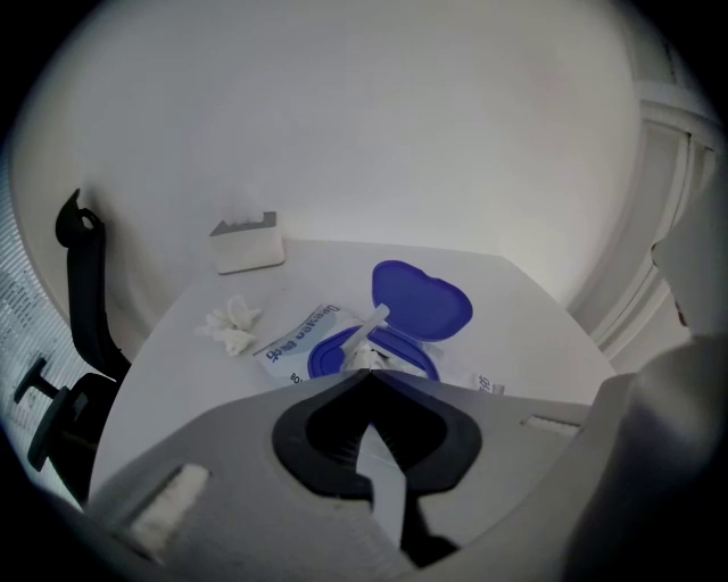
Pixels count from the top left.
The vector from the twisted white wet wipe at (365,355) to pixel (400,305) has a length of 6.1 centimetres.
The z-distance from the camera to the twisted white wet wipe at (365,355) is 12.9 centimetres.
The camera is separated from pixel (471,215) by 38.3 centimetres.
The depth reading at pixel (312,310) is 21.4 centimetres.
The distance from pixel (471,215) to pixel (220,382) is 55.8 centimetres.
